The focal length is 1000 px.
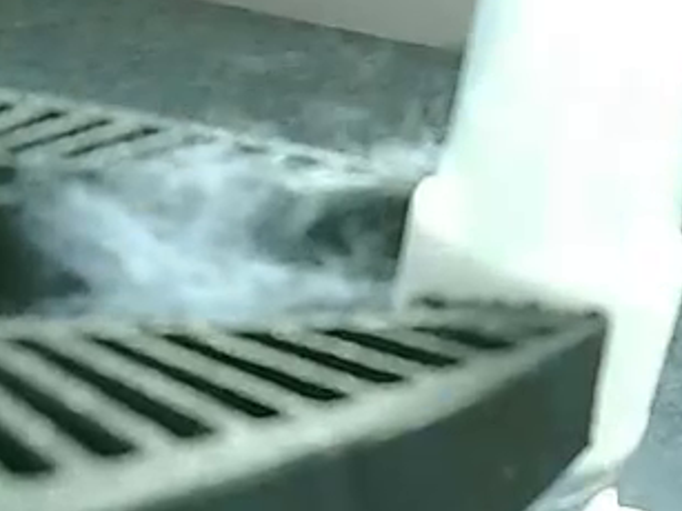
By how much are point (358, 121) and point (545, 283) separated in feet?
1.251

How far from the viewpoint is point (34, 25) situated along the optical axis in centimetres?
57.5

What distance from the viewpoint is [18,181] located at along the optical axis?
8.7 centimetres

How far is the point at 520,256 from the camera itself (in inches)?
3.16

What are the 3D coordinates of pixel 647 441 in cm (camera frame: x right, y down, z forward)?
(8.7, 5.3, 27.4)

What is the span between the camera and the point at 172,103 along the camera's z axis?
484 mm

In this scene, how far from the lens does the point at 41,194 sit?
0.284 feet

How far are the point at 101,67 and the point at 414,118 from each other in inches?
6.45

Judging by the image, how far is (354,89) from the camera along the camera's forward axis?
483 millimetres

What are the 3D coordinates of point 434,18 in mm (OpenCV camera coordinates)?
(47, -118, 515)

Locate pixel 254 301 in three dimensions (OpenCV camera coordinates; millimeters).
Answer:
(-8, 4, 92)

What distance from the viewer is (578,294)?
0.079 metres

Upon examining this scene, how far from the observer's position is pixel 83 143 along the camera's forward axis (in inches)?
3.58

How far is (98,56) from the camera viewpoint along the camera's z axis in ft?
1.752

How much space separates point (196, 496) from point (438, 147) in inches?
15.25
